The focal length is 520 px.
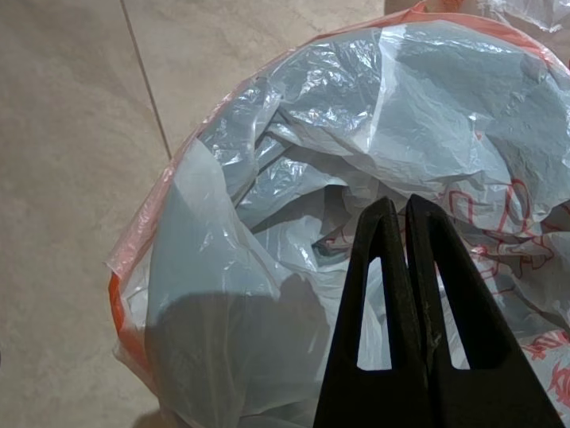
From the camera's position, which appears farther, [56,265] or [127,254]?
[56,265]

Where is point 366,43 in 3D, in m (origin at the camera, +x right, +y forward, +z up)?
(0.038, 0.235, 0.077)

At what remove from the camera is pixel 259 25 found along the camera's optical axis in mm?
580

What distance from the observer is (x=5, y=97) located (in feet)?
1.84

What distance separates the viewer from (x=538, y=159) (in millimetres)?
246

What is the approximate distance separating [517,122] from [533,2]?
0.19 meters

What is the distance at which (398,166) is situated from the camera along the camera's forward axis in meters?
0.25

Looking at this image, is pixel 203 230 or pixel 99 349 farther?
pixel 99 349

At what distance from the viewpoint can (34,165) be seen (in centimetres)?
54.5

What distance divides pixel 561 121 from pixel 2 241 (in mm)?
498

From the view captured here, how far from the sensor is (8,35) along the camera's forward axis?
579 millimetres

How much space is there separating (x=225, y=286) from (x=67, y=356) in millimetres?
353

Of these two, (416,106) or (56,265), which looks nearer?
(416,106)

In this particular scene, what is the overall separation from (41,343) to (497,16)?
489mm

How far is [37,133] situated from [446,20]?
44.3cm

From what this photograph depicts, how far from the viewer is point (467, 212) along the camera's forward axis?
276 millimetres

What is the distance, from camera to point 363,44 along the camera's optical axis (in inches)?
9.27

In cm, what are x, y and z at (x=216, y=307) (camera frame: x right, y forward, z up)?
(-2.6, 20.8, -3.7)

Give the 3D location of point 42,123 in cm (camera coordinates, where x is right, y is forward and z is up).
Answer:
(-23.9, 55.5, 8.9)

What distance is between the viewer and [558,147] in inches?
9.42

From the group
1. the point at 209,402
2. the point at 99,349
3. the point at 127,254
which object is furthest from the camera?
the point at 99,349

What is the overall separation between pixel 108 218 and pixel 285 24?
10.91 inches

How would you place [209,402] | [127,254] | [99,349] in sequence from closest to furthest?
[209,402] < [127,254] < [99,349]
